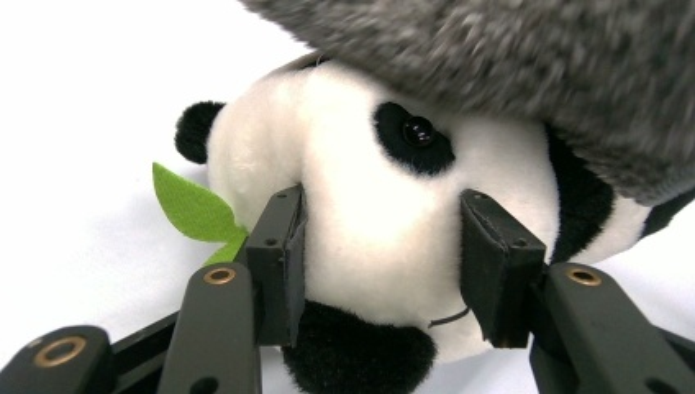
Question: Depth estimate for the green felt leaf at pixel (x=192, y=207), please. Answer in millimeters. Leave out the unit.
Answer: 120

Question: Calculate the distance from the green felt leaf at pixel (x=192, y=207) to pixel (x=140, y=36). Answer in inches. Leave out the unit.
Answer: 6.5

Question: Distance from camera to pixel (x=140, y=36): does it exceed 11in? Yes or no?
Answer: No

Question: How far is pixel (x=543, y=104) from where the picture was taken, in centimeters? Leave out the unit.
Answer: 9.7

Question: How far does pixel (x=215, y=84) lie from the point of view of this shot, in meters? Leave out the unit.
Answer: 0.223

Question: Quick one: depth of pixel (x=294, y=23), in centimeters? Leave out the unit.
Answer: 11.3

